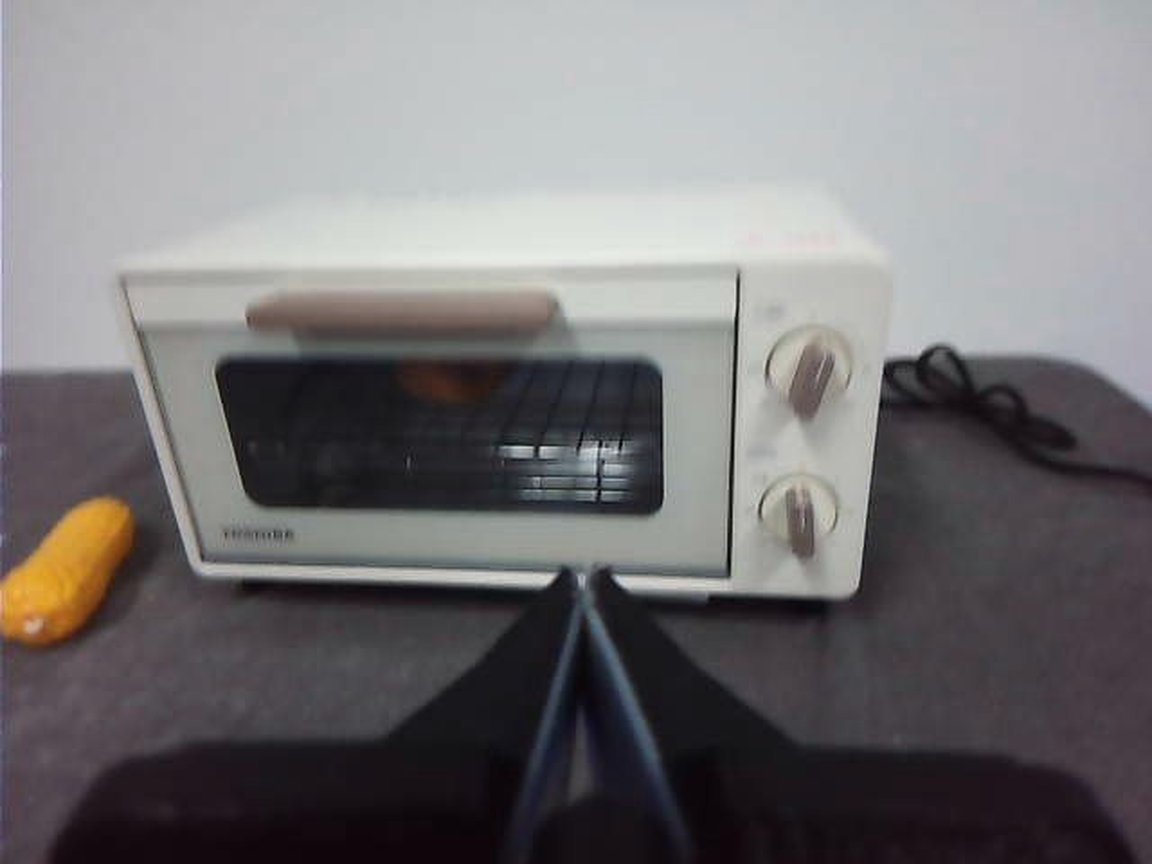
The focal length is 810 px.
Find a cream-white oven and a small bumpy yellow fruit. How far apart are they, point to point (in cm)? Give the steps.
Cream-white oven: pixel (386, 369), depth ≈ 39.1 cm
Small bumpy yellow fruit: pixel (49, 594), depth ≈ 42.8 cm
Difference in the image plane ≈ 21.9 cm
Depth difference = 42.8 − 39.1 = 3.7 cm
Total distance = √(difference in the image plane² + depth difference²) = √(21.9² + 3.7²) = 22.2 cm
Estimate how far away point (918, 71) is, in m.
0.70
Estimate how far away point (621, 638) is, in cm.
10.3
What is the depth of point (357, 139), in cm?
74.5
